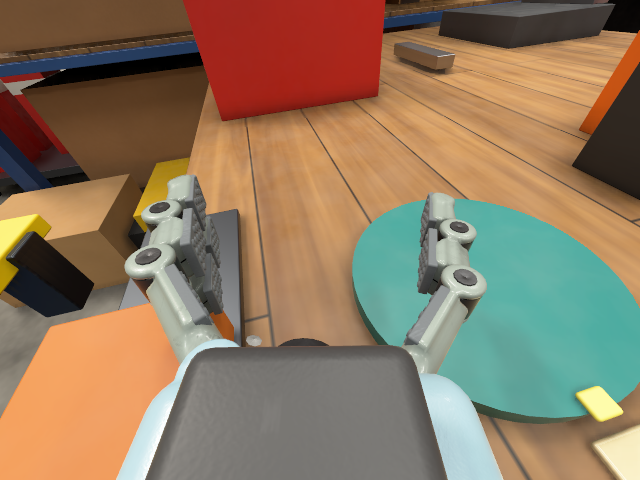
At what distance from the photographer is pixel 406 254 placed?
22.8cm

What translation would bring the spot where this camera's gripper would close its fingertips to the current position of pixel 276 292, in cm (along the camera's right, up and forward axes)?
(-3.6, -6.4, 8.3)

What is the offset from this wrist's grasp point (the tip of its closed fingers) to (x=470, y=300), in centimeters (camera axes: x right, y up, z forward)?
(5.4, -3.8, -5.6)

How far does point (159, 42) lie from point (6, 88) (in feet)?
6.499

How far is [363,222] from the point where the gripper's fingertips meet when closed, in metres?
0.149

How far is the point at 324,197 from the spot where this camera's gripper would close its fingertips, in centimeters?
18.3

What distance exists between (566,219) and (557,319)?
14.7 centimetres

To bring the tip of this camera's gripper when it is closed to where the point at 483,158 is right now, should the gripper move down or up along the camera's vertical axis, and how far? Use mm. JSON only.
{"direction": "up", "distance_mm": 96}

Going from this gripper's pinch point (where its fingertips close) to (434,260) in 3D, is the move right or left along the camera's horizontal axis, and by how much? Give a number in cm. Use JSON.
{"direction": "right", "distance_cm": 4.6}

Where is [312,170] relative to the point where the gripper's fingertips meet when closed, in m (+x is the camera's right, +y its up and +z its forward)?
(-0.009, 0.082, 0.229)

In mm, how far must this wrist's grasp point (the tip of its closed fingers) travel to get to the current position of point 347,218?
151

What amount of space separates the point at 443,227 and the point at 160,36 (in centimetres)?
174.1

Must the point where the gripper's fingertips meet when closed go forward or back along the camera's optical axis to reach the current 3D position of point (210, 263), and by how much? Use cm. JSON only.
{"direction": "back", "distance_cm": 2.5}

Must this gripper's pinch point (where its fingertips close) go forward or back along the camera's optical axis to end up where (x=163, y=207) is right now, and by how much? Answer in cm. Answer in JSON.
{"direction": "back", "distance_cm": 3.9}

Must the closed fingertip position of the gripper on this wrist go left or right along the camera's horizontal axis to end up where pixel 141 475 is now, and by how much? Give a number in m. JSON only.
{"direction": "left", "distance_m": 0.027}

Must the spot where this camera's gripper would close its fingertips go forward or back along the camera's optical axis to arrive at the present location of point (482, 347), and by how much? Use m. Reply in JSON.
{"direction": "forward", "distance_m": 0.022}

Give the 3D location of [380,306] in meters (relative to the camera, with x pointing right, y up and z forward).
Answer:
(0.045, -0.050, 0.193)

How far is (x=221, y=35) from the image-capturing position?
0.455 m

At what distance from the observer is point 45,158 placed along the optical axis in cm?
219.6

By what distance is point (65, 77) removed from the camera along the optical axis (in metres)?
1.390
